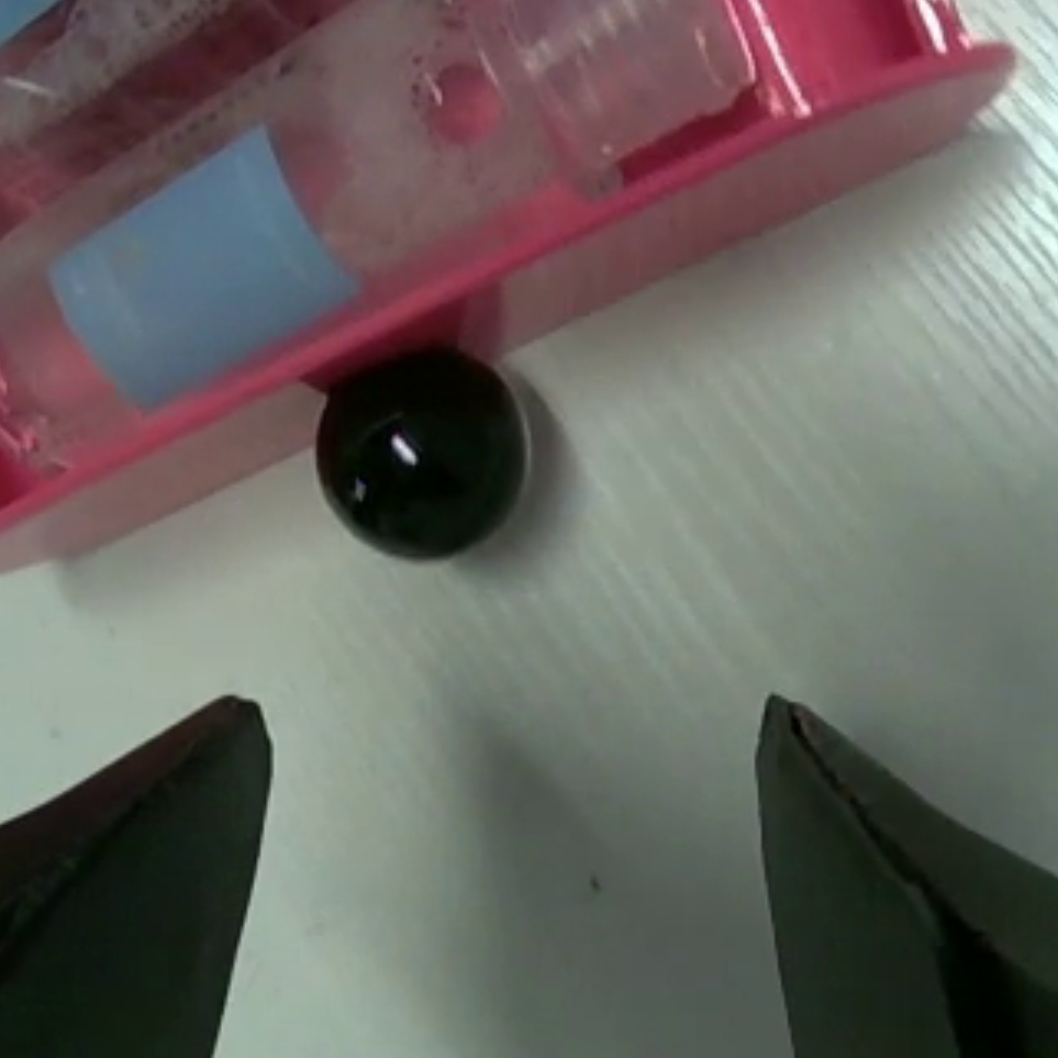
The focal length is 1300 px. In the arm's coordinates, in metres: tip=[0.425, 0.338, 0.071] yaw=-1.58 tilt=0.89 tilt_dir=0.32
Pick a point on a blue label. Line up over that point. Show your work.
Blue label: pixel (202, 278)
Where the gripper would land: (648, 676)
Gap right in the image: about -0.042 m
Gap up in the image: about 0.054 m
Image right, in the arm's axes = (cos(yaw), sin(yaw)) = (cos(-1.58), sin(-1.58)) = (-0.009, -1.000)
Image up, in the arm's axes = (-sin(yaw), cos(yaw)) = (1.000, -0.009)
Move = gap right * image right + gap up * image up = -0.042 * (-0.009, -1.000) + 0.054 * (1.000, -0.009) = (0.054, 0.042) m
Target = tip + move = (0.425, 0.338) + (0.054, 0.042) = (0.479, 0.380) m
Length of the move = sqrt(0.054^2 + 0.042^2) = 0.068 m
Lined up to begin with (within 0.02 m)? 0.068 >= 0.02, so no
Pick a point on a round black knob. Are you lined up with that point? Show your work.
Round black knob: pixel (420, 443)
Where the gripper would land: (648, 676)
Gap right in the image: about -0.020 m
Gap up in the image: about 0.034 m
Image right, in the arm's axes = (cos(yaw), sin(yaw)) = (cos(-1.58), sin(-1.58)) = (-0.009, -1.000)
Image up, in the arm's axes = (-sin(yaw), cos(yaw)) = (1.000, -0.009)
Move = gap right * image right + gap up * image up = -0.020 * (-0.009, -1.000) + 0.034 * (1.000, -0.009) = (0.034, 0.020) m
Target = tip + move = (0.425, 0.338) + (0.034, 0.020) = (0.459, 0.358) m
Length of the move = sqrt(0.034^2 + 0.020^2) = 0.039 m
Lined up (within 0.02 m)? 0.039 >= 0.02, so no
